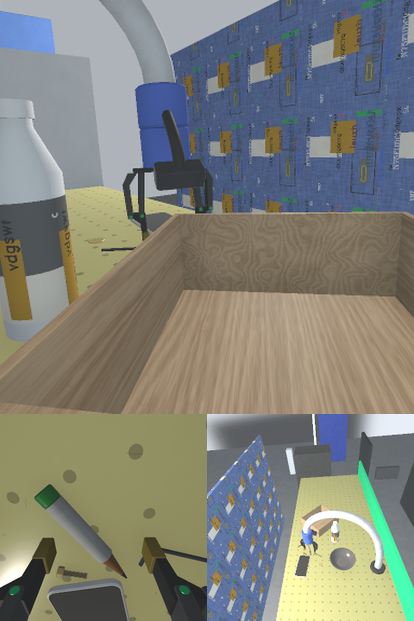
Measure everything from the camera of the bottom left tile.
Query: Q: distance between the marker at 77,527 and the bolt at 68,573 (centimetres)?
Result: 5.7 centimetres.
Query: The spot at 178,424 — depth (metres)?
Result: 0.086 metres.
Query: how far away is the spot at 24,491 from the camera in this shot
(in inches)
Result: 4.0 inches.
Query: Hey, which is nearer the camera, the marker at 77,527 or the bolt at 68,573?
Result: The marker.
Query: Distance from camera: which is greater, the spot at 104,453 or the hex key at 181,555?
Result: The hex key at 181,555.
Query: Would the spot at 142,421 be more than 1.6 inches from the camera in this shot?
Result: Yes.
